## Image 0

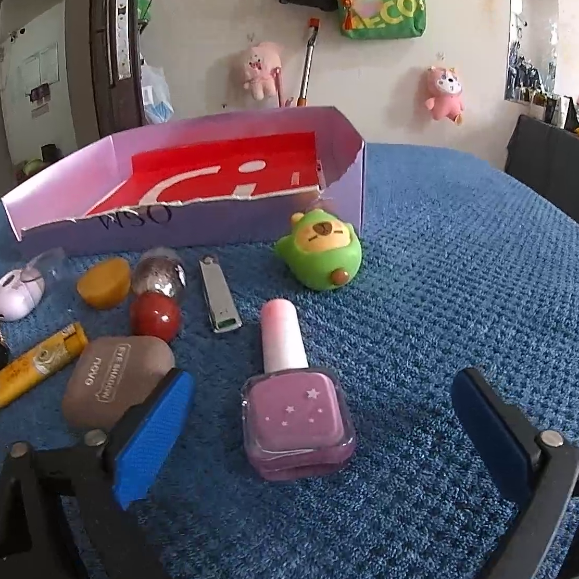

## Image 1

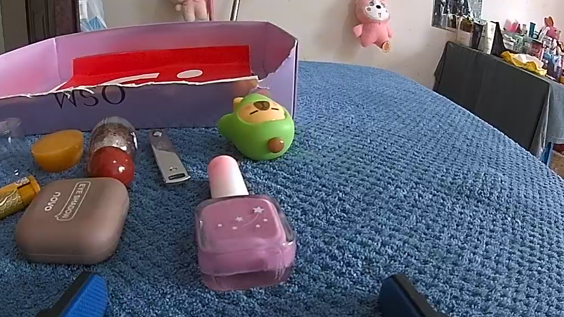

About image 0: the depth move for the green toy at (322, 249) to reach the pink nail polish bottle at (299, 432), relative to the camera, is closer
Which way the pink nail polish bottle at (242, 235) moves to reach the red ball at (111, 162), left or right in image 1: left.
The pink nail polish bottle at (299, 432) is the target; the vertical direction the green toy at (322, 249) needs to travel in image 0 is down.
